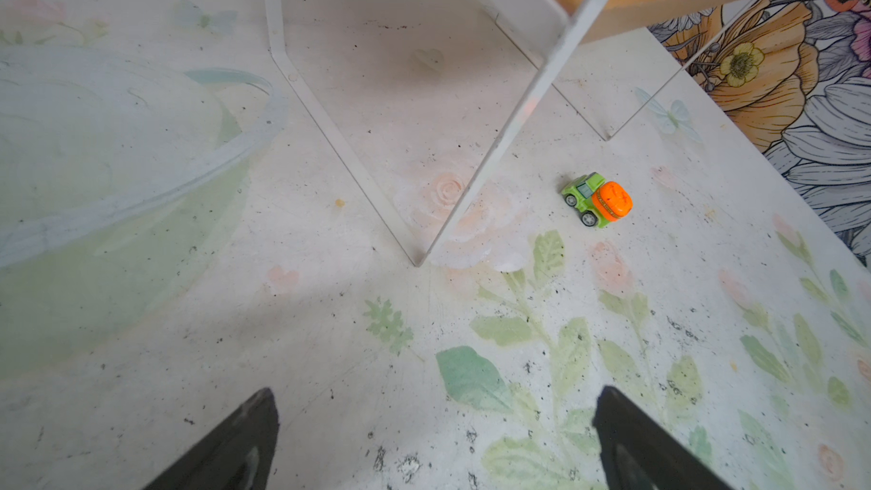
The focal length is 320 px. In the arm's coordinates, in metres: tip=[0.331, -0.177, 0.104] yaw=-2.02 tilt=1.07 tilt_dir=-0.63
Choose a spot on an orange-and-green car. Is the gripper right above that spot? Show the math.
Orange-and-green car: at (595, 196)
Where the gripper would land: (381, 427)
Error right in the image ≈ 0.166 m
Error up in the image ≈ 0.161 m
Image right, in the arm's axes = (cos(yaw), sin(yaw)) = (cos(-2.02), sin(-2.02)) = (-0.434, -0.901)
Image up, in the arm's axes = (-sin(yaw), cos(yaw)) = (0.901, -0.434)
Move = error right × image right + error up × image up = 0.166 × (-0.434, -0.901) + 0.161 × (0.901, -0.434) = (0.073, -0.219) m
New position = tip + move = (0.331, -0.177) + (0.073, -0.219) = (0.404, -0.396) m
Distance to move = √(0.073² + (-0.219)²) = 0.231 m
Lined up (within 0.02 m)? 0.231 ≥ 0.02, so no
